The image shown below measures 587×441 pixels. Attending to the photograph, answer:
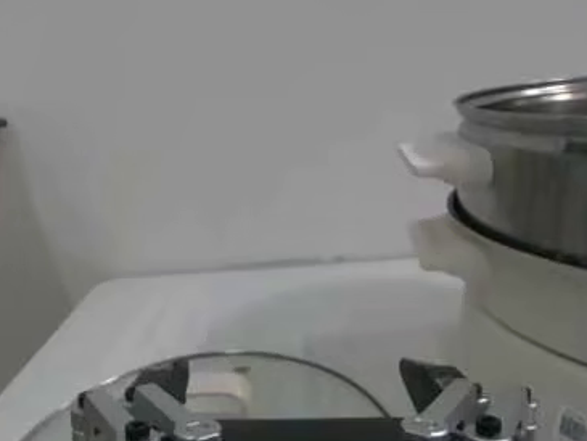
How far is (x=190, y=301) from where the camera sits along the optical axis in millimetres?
612

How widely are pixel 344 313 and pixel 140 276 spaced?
0.303m

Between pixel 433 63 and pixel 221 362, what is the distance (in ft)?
1.371

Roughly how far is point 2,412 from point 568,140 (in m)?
0.455

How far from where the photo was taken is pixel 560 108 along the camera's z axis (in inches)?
16.92

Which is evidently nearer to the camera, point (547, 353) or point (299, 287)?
point (547, 353)

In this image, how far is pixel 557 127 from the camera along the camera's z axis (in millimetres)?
259

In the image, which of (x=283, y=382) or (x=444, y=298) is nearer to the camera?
(x=283, y=382)

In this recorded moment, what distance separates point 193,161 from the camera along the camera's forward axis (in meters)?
0.670

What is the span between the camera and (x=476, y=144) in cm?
31.7

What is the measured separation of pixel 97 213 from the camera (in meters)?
0.691

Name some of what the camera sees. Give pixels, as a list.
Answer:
- round glass lid (233,387)

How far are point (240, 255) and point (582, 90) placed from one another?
1.416ft

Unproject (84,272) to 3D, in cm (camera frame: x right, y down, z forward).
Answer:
(-29.0, 7.2, 71.4)

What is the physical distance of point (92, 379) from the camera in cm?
46.7

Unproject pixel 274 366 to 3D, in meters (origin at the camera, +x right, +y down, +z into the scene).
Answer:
(-0.018, 0.128, 0.459)

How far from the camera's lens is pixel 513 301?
12.13 inches

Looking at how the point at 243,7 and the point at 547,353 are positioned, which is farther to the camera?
the point at 243,7
